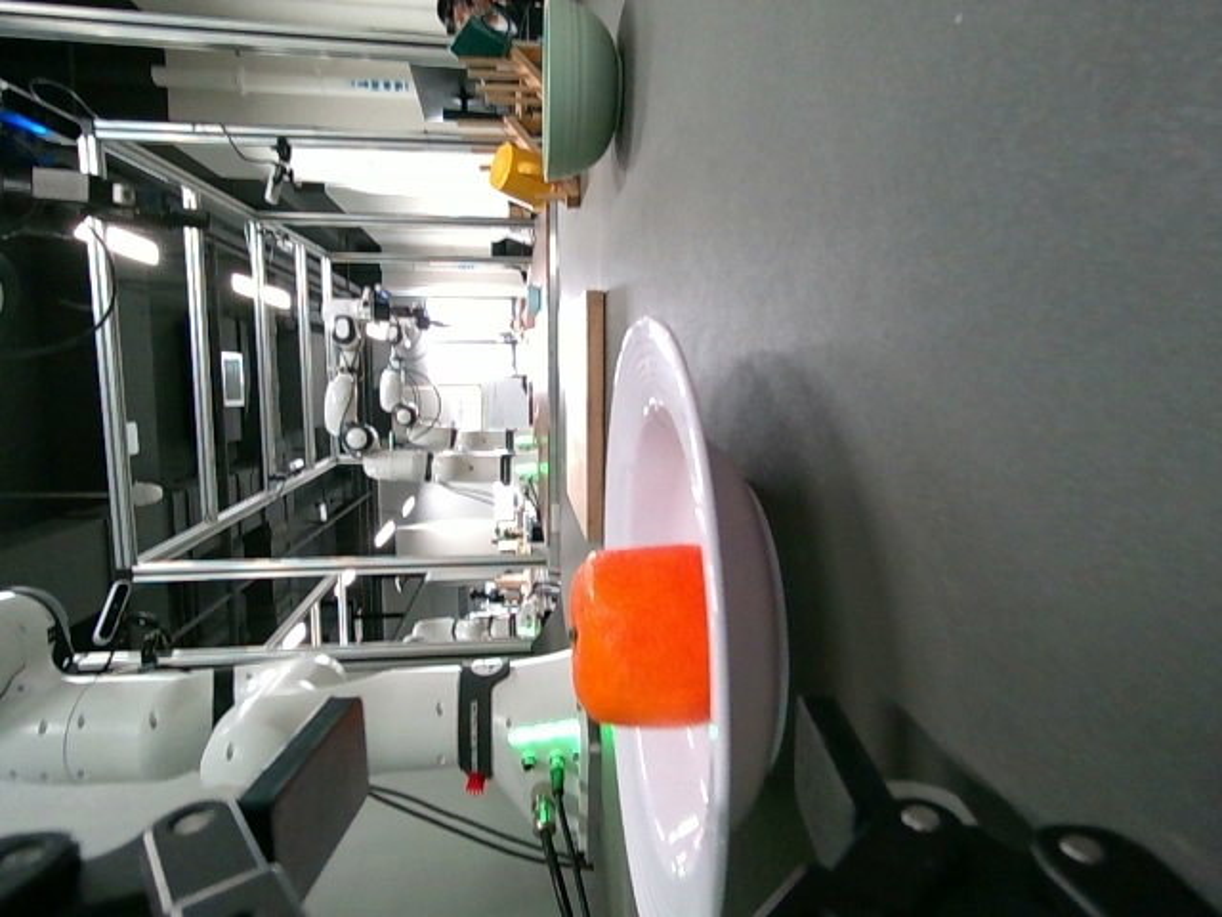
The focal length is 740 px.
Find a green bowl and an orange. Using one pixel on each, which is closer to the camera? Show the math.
Green bowl: pixel (579, 46), depth ≈ 52.4 cm
Orange: pixel (638, 606), depth ≈ 23.9 cm
Comparison: 23.9 < 52.4
Answer: orange
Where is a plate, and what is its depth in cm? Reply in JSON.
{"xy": [690, 778], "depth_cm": 27.2}
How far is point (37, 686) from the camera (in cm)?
75.7
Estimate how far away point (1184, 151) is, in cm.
8.8
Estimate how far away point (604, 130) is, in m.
0.560
